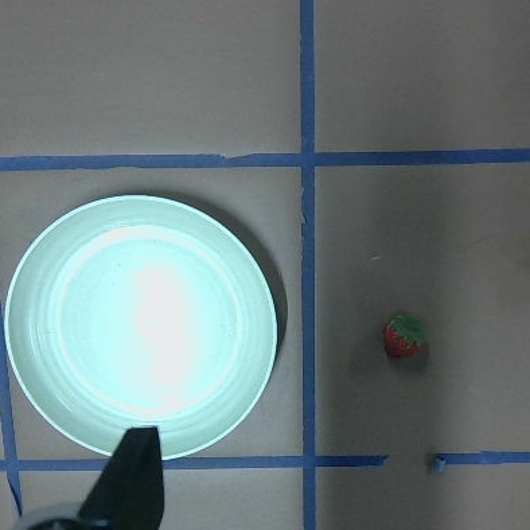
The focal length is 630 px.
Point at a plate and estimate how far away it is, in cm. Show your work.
Location: (139, 316)
Edges: (4, 316), (277, 335)
Apparent span = √((277 − 4)² + (335 − 316)²) = 274 px
Real span ≈ 19.8 cm
Distance = focal length × real span ÷ apparent span = 630 × 19.8 ÷ 274 = 45.5 cm
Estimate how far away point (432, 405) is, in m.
0.49
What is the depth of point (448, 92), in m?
0.45
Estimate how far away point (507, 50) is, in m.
0.44
